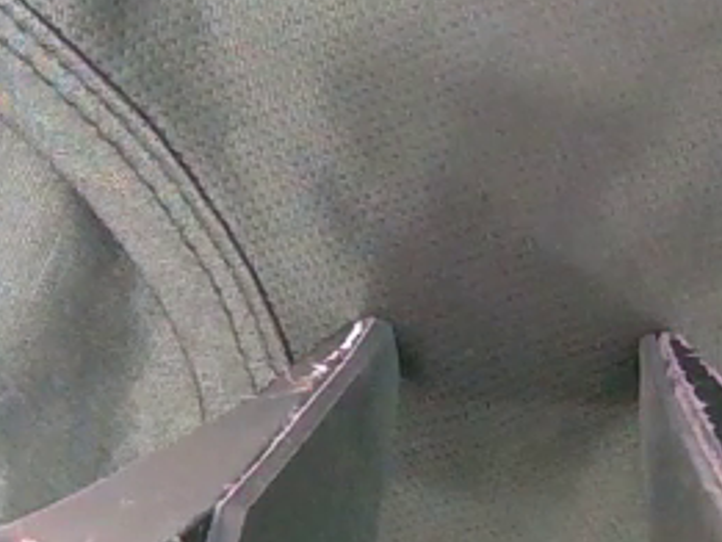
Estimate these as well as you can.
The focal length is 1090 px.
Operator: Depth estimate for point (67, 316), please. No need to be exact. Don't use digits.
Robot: one hundred sixty-two millimetres
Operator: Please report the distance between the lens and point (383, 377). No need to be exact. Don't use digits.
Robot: one hundred forty-five millimetres
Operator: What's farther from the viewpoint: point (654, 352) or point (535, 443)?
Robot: point (535, 443)
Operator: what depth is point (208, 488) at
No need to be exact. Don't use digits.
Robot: ninety-two millimetres
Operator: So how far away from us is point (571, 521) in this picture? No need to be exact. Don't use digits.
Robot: one hundred sixty-one millimetres
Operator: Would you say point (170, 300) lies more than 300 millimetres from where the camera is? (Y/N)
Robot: N
